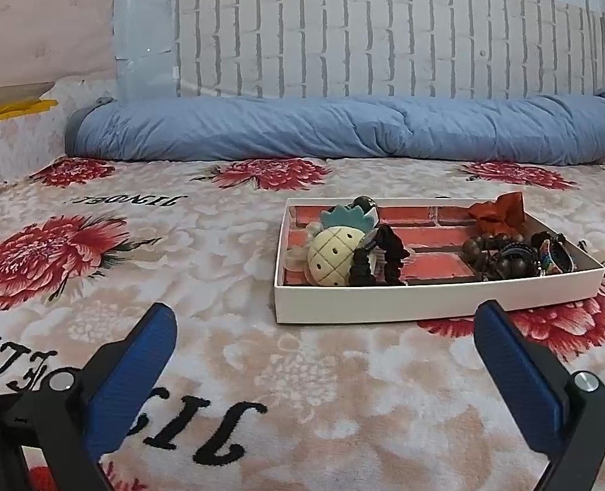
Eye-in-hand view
### Which has more distance from the camera: the rust-red bow near (499, 208) or the shallow white tray near (434, 296)?
the rust-red bow

### In this picture, how far from the camera is the flowered blanket near (88, 300) (cm)?
30.9 centimetres

### which of the black scrunchie near (381, 255) and the rolled blue quilt near (370, 130) does the camera see from farther away
the rolled blue quilt

### Could you figure out which of point (292, 101) and point (445, 47) is farther away?
point (445, 47)

### Estimate the true distance between the shallow white tray near (434, 296) and the flowered blanket near (88, 300). I need it in cm.
31.6 centimetres

